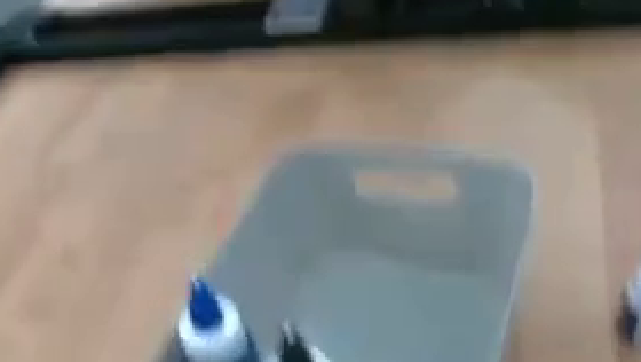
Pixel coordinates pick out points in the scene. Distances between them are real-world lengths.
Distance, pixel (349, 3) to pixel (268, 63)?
about 8.2 centimetres
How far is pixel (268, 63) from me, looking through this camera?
about 67.4 centimetres
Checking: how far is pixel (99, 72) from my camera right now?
about 70.6 centimetres
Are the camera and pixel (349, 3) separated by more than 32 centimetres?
yep
